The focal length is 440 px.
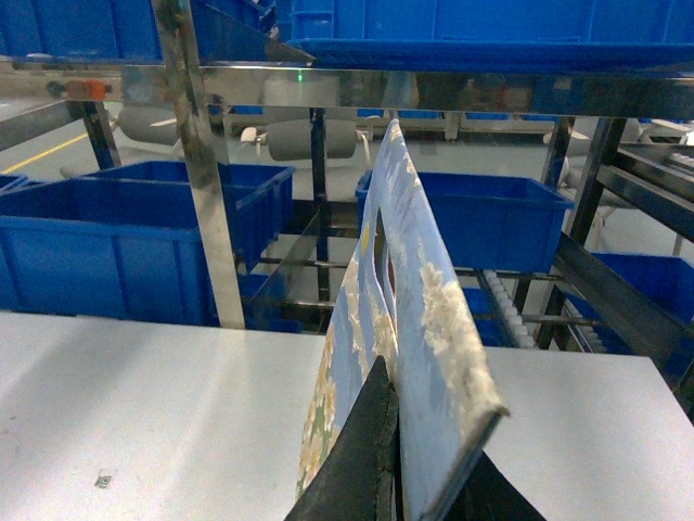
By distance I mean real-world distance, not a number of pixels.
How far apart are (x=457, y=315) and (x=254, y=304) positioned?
632 millimetres

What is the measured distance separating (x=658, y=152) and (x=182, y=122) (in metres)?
1.243

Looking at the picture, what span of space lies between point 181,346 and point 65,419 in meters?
0.151

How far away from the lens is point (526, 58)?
41.4 cm

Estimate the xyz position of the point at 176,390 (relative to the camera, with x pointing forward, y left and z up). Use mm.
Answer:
(529, 222, -148)

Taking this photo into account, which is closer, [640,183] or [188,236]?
[188,236]

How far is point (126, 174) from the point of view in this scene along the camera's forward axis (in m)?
1.165

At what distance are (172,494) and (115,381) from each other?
19.1cm

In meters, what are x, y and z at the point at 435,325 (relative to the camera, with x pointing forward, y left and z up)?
(0.073, -0.013, -0.009)

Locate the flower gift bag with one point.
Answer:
(407, 272)

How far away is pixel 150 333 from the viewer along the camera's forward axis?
0.608 m

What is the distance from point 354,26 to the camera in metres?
0.406

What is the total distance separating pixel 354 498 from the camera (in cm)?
6.1

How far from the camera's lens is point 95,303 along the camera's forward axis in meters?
0.705

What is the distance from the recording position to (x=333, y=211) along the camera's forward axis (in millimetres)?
1258

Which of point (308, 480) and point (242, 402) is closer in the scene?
point (308, 480)

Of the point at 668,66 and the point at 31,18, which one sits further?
the point at 31,18

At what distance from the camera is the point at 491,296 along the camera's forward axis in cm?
90.1
